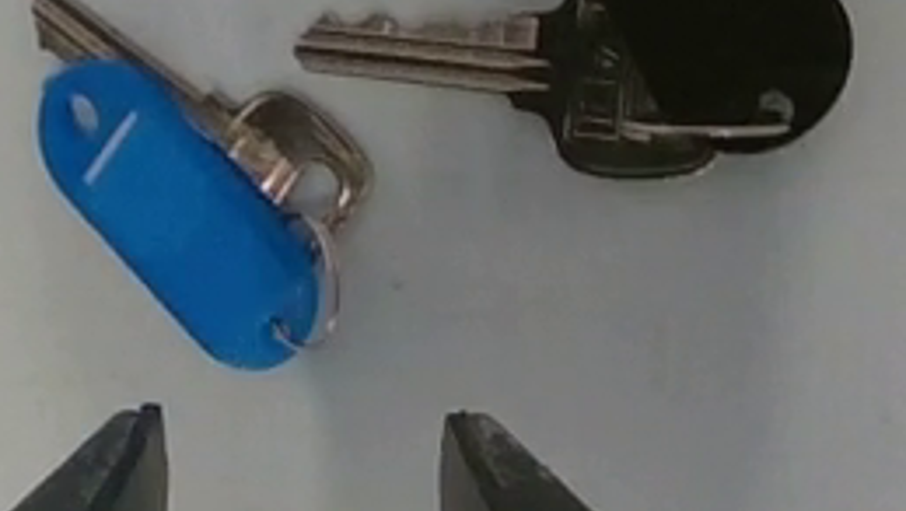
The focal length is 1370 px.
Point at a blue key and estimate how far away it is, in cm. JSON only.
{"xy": [176, 211], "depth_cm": 17.8}
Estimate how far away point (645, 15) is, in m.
0.151
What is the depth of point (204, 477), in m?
0.193
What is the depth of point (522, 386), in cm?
17.1
